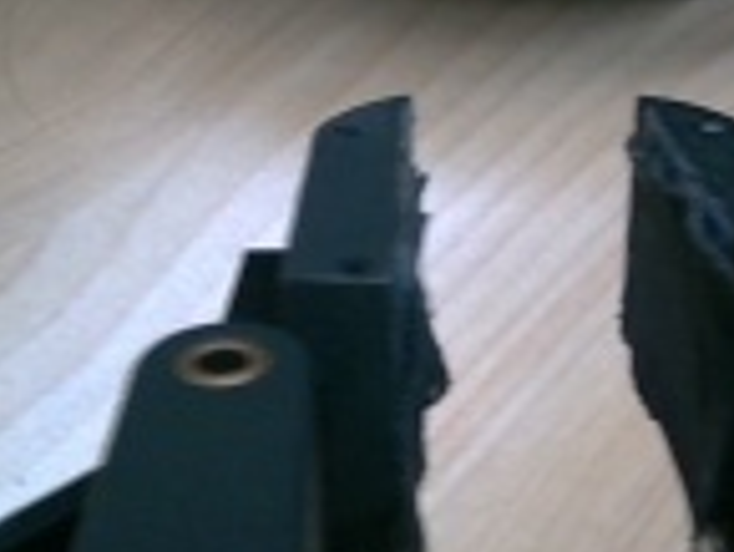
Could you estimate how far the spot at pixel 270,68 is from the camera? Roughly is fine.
0.21 m.
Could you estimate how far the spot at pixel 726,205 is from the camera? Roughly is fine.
0.08 m.
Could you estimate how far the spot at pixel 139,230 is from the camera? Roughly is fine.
0.19 m.
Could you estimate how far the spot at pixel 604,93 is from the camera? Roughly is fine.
0.23 m.
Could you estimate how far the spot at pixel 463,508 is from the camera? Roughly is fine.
0.18 m.
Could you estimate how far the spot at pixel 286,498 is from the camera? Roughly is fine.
0.06 m.
